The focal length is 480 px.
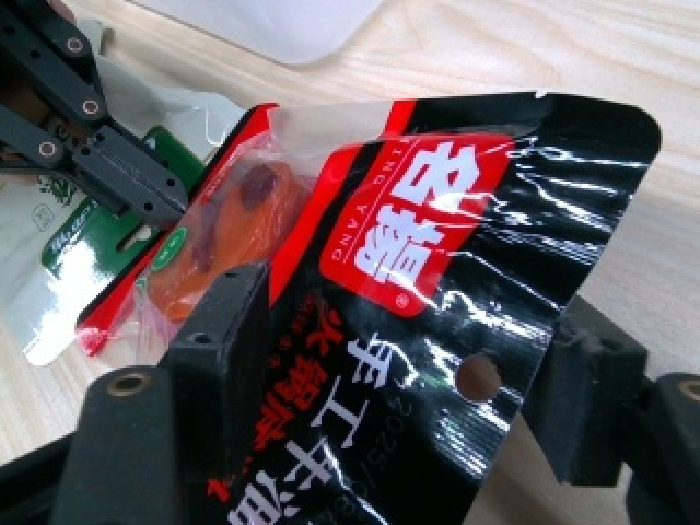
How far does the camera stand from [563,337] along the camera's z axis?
0.076 meters

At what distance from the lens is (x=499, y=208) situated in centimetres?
8.9

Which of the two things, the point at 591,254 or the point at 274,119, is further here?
the point at 274,119

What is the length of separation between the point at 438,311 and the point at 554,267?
2.0 centimetres

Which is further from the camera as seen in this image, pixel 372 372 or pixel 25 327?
pixel 25 327

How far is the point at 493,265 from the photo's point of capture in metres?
0.080

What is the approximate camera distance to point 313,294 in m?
0.095

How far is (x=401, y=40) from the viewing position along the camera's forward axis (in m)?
0.194

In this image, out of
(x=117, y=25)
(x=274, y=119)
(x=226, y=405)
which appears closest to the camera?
(x=226, y=405)

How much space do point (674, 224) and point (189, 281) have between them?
0.131 meters

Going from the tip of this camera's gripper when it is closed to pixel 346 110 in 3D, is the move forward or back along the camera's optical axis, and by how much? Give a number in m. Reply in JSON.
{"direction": "forward", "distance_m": 0.059}

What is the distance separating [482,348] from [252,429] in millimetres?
42

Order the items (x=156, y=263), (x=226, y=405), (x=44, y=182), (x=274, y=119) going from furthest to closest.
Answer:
1. (x=44, y=182)
2. (x=274, y=119)
3. (x=156, y=263)
4. (x=226, y=405)

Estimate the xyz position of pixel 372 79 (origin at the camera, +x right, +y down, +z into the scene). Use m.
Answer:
(0.009, -0.073, 0.189)

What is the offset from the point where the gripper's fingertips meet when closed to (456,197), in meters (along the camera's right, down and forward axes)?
(0.017, -0.020, -0.010)

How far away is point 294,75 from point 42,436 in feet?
0.555

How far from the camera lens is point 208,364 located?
6.7 cm

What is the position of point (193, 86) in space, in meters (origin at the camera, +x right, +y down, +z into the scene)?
(-0.075, -0.085, 0.226)

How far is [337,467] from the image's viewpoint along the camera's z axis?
81mm

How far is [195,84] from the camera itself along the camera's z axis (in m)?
0.226

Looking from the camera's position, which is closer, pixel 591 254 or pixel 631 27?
pixel 591 254

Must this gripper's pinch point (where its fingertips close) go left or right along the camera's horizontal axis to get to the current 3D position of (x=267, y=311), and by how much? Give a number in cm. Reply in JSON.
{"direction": "left", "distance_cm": 2.2}

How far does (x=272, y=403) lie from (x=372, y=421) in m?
0.021

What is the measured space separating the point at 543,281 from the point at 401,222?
3.9 cm

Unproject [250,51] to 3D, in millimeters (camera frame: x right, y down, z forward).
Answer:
(-47, -100, 223)

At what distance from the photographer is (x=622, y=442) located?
2.79 inches

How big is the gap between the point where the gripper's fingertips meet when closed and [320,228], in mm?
22
